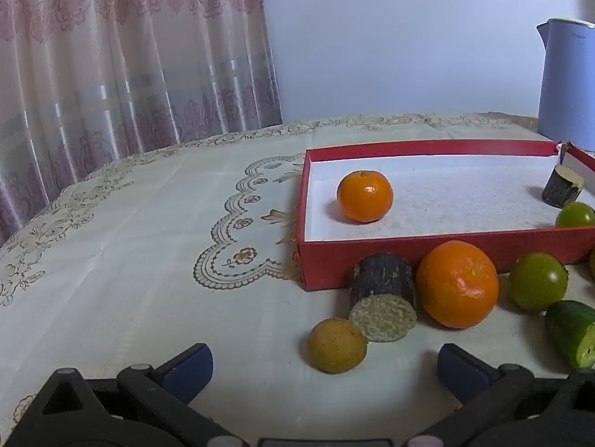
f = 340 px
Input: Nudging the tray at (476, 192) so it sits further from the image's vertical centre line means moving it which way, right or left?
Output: right
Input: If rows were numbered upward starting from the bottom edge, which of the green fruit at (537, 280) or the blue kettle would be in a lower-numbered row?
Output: the green fruit
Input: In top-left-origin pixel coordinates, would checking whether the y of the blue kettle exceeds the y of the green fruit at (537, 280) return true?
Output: no
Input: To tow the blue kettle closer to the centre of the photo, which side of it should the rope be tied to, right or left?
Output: left
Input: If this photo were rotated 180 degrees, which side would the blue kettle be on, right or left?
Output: left
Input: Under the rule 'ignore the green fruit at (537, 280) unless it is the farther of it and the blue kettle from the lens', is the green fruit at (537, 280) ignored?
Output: yes
